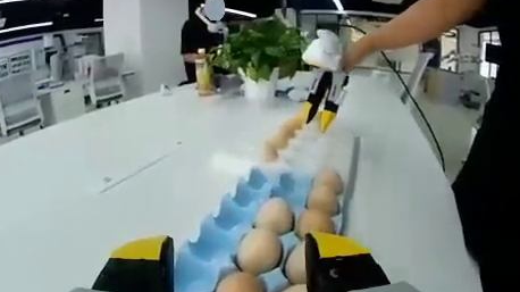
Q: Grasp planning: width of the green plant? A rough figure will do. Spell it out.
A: three hundred millimetres
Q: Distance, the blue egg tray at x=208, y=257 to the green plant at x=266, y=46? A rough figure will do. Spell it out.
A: seven hundred forty millimetres
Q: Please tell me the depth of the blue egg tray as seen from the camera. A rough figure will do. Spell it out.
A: two hundred eleven millimetres
